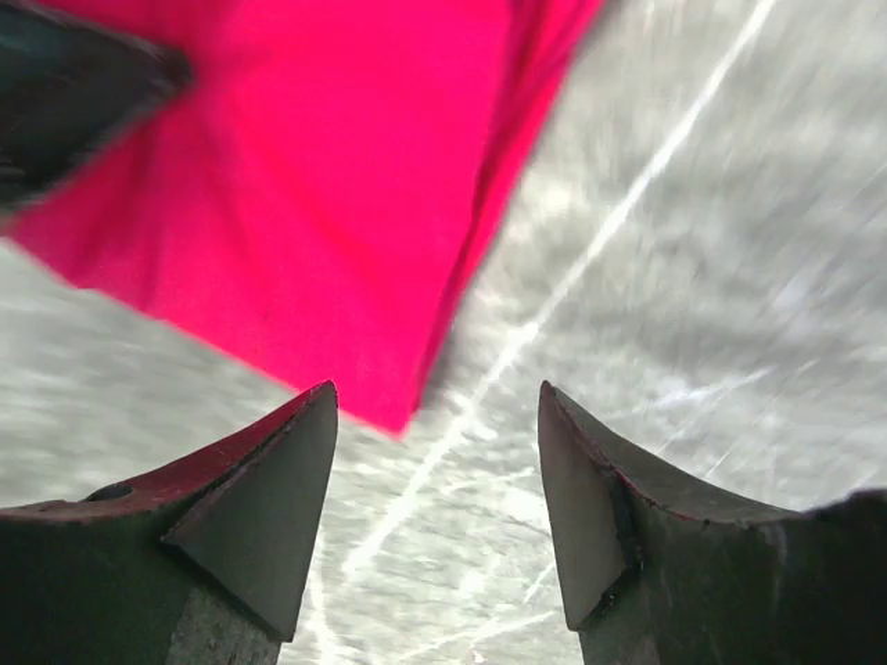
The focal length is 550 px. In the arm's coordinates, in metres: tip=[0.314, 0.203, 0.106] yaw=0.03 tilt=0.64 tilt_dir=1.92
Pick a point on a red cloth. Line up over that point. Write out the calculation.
Red cloth: pixel (302, 215)
Where the gripper would land: (489, 321)
Error right in the picture ≈ -0.079 m
Error up in the picture ≈ 0.043 m
Picture right, in the arm's axes = (cos(yaw), sin(yaw)) = (cos(0.03), sin(0.03)) = (1.000, 0.030)
Picture up, in the arm's axes = (-sin(yaw), cos(yaw)) = (-0.030, 1.000)
Move = error right * picture right + error up * picture up = -0.079 * (1.000, 0.030) + 0.043 * (-0.030, 1.000) = (-0.080, 0.041) m
Target = tip + move = (0.314, 0.203) + (-0.080, 0.041) = (0.234, 0.244) m
Distance to move = sqrt((-0.080)^2 + 0.041^2) = 0.090 m
Lined up to begin with (within 0.02 m)? 0.090 >= 0.02, so no
